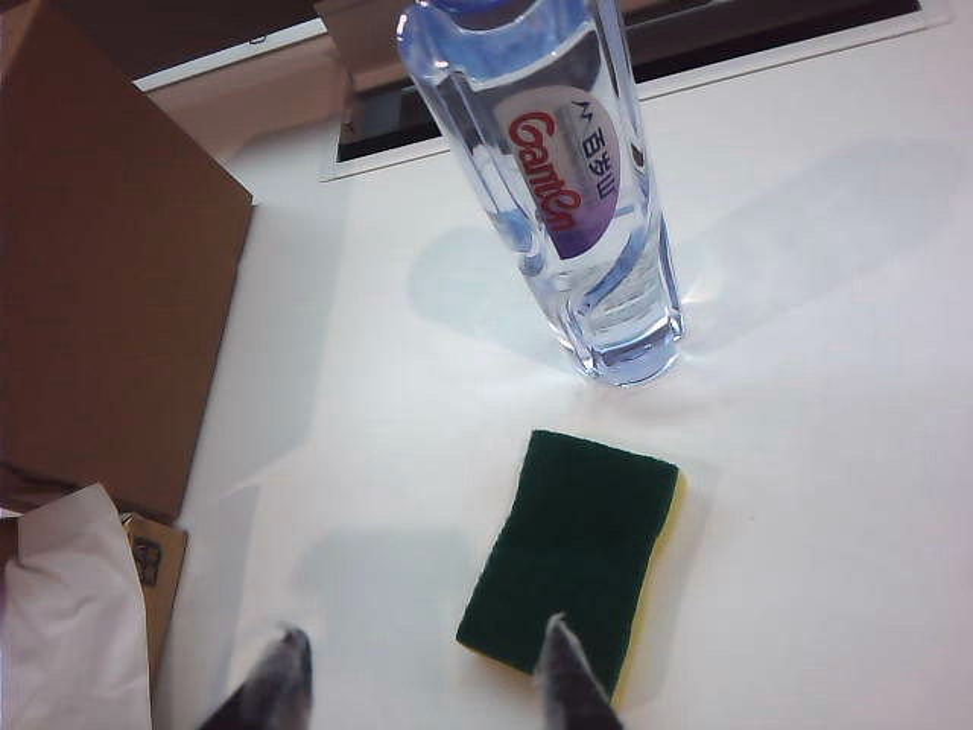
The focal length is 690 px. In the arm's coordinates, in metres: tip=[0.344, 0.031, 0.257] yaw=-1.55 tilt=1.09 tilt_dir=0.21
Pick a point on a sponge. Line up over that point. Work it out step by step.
Sponge: pixel (589, 510)
Where the gripper would land: (663, 715)
Offset right in the image: about -0.020 m
Offset up in the image: about 0.077 m
Image right, in the arm's axes = (cos(yaw), sin(yaw)) = (cos(-1.55), sin(-1.55)) = (0.021, -1.000)
Image up, in the arm's axes = (-sin(yaw), cos(yaw)) = (1.000, 0.021)
Move = offset right * image right + offset up * image up = -0.020 * (0.021, -1.000) + 0.077 * (1.000, 0.021) = (0.077, 0.022) m
Target = tip + move = (0.344, 0.031) + (0.077, 0.022) = (0.421, 0.053) m
Length of the move = sqrt(0.077^2 + 0.022^2) = 0.080 m
Lined up before moving (within 0.02 m)? 0.080 >= 0.02, so no
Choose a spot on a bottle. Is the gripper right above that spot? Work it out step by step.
Bottle: pixel (525, 82)
Where the gripper would land: (663, 715)
Offset right in the image: about 0.005 m (measured parallel to the ground, though from here the point appears left of the landing spot)
Offset up in the image: about 0.140 m
Image right, in the arm's axes = (cos(yaw), sin(yaw)) = (cos(-1.55), sin(-1.55)) = (0.021, -1.000)
Image up, in the arm's axes = (-sin(yaw), cos(yaw)) = (1.000, 0.021)
Move = offset right * image right + offset up * image up = 0.005 * (0.021, -1.000) + 0.140 * (1.000, 0.021) = (0.140, -0.002) m
Target = tip + move = (0.344, 0.031) + (0.140, -0.002) = (0.484, 0.029) m
Length of the move = sqrt(0.140^2 + (-0.002)^2) = 0.140 m
Lined up (within 0.02 m)? 0.140 >= 0.02, so no
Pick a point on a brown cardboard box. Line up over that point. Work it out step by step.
Brown cardboard box: pixel (123, 224)
Where the gripper would land: (663, 715)
Offset right in the image: about -0.261 m
Offset up in the image: about 0.238 m
Image right, in the arm's axes = (cos(yaw), sin(yaw)) = (cos(-1.55), sin(-1.55)) = (0.021, -1.000)
Image up, in the arm's axes = (-sin(yaw), cos(yaw)) = (1.000, 0.021)
Move = offset right * image right + offset up * image up = -0.261 * (0.021, -1.000) + 0.238 * (1.000, 0.021) = (0.233, 0.266) m
Target = tip + move = (0.344, 0.031) + (0.233, 0.266) = (0.577, 0.297) m
Length of the move = sqrt(0.233^2 + 0.266^2) = 0.354 m
Lined up before moving (within 0.02 m)? 0.354 >= 0.02, so no
